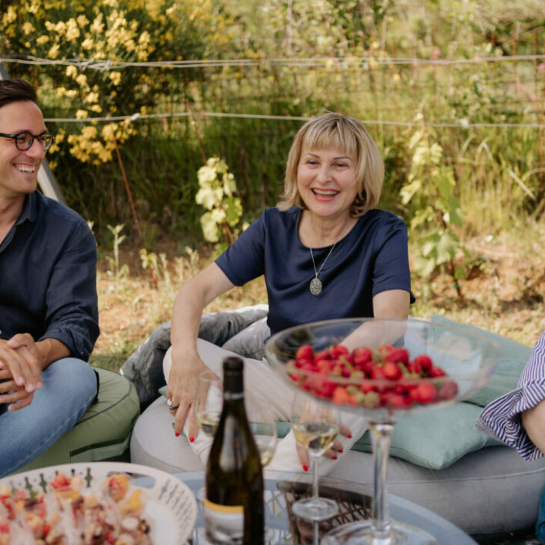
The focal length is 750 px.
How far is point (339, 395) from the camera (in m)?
1.06
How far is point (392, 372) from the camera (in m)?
1.08
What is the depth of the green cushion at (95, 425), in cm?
213.7
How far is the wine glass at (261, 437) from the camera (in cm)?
116.9
